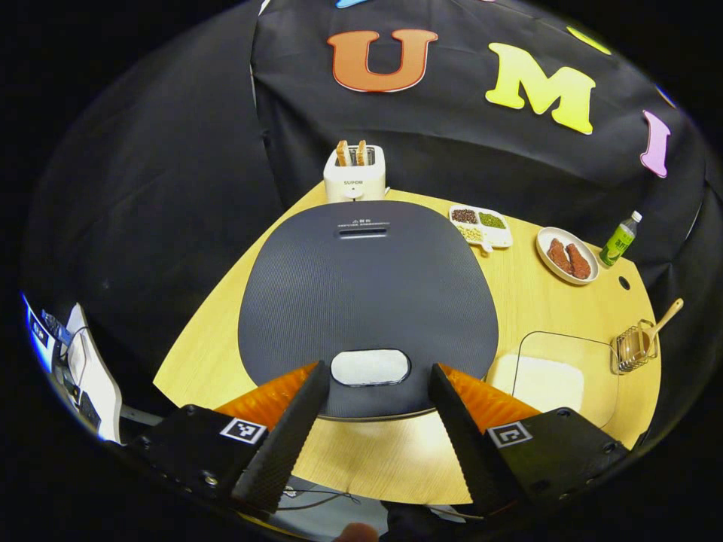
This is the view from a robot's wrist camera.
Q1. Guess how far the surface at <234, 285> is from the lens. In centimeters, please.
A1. Depth: 41 cm.

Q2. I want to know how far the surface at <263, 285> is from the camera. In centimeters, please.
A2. Somewhere near 18 cm.

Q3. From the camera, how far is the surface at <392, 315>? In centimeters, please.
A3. I'd estimate 16 cm.

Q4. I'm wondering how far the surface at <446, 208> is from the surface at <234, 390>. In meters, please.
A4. My estimate is 0.62 m.

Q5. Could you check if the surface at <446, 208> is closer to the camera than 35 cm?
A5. No

